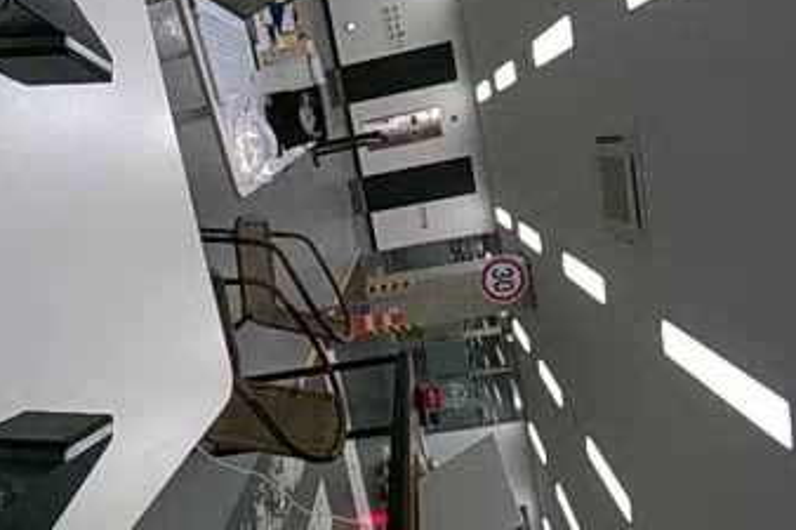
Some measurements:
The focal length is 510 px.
Question: How about the round sign at <505, 274>, does it exceed 0.2m across? (Y/N)
Answer: Y

